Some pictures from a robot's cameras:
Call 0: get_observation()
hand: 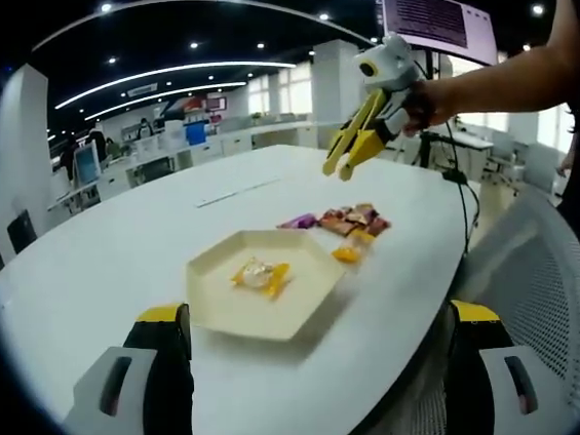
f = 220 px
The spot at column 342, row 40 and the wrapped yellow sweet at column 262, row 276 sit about 486.0 centimetres from each other.
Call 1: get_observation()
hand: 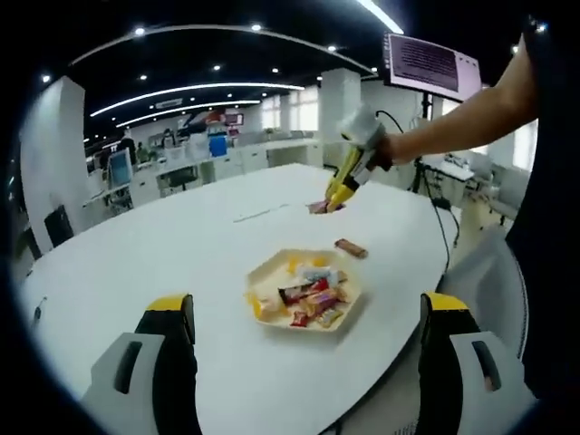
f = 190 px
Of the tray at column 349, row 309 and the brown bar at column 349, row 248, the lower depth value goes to the tray.
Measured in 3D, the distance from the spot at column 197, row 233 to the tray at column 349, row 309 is 50.4 centimetres.
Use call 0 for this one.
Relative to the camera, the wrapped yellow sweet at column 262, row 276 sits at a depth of 28.0 centimetres.
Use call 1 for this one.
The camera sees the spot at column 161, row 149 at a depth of 417.2 centimetres.
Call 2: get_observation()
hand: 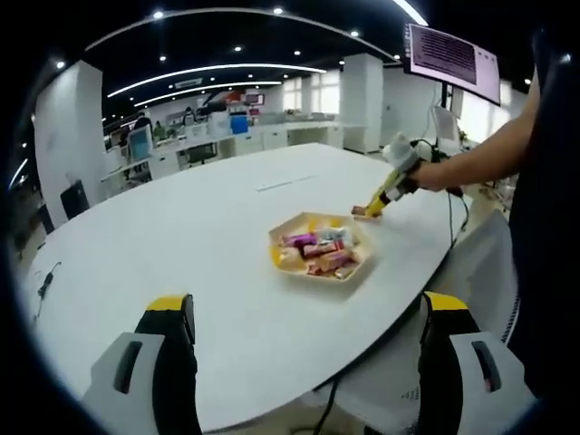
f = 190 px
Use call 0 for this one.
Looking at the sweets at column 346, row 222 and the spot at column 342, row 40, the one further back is the spot at column 342, row 40.
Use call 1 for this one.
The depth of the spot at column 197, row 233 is 55.1 centimetres.
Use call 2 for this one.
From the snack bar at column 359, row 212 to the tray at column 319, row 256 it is 19.6 centimetres.
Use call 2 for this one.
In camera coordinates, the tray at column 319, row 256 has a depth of 37.0 centimetres.
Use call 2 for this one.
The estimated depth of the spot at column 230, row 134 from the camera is 235.6 centimetres.
